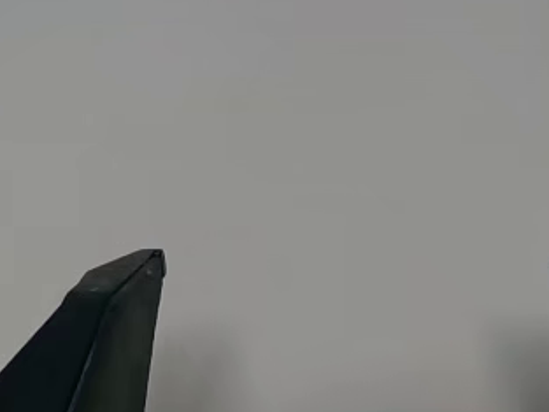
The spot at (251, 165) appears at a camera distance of 201 millimeters.
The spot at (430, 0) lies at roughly 261 millimeters from the camera.
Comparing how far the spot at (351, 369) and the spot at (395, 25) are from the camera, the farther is the spot at (395, 25).
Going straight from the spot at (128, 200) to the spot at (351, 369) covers 84 millimeters.
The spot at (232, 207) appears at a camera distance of 189 millimeters.
